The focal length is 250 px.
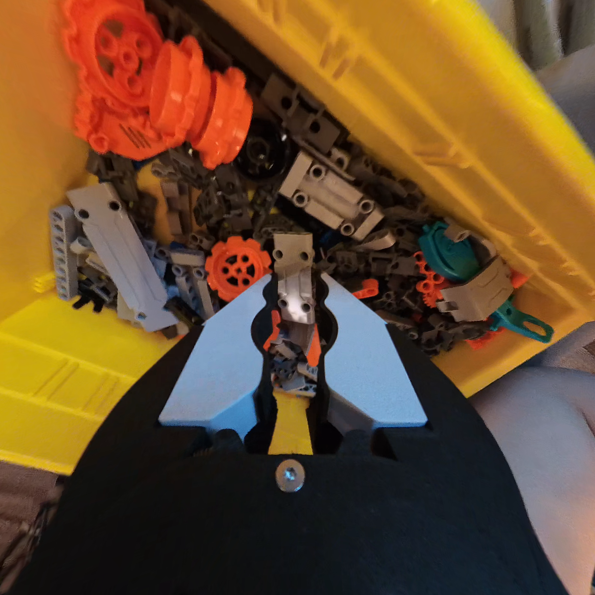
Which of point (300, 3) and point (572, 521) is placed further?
point (572, 521)

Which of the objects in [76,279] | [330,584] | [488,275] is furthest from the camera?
[76,279]

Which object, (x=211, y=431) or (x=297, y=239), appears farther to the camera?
(x=297, y=239)

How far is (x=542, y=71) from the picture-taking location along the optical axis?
0.128m

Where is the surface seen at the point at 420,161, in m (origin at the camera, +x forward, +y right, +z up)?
(0.103, 0.050, 0.055)

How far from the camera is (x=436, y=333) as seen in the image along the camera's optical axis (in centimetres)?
18.6

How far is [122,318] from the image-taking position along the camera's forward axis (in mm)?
174

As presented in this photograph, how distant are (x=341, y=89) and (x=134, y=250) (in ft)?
0.435

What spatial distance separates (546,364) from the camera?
0.785 feet

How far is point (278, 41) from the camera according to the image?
0.090 m

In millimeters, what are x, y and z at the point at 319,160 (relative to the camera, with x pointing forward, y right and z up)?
(130, 11, 70)

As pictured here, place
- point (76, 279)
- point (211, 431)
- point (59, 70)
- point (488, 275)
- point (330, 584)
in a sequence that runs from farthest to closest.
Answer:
point (76, 279), point (488, 275), point (59, 70), point (211, 431), point (330, 584)

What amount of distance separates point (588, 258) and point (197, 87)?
15.3 cm

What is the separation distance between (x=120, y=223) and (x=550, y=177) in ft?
0.593

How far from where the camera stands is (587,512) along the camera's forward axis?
15.9 cm

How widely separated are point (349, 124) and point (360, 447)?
0.425ft

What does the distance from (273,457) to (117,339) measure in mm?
169

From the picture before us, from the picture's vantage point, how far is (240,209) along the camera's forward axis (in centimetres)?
14.1

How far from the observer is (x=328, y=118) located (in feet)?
0.396

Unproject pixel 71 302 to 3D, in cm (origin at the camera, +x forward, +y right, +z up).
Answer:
(17.3, -15.3, -0.3)

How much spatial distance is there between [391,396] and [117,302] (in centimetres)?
17.3

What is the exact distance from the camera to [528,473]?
0.561 ft

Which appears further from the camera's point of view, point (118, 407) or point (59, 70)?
point (59, 70)
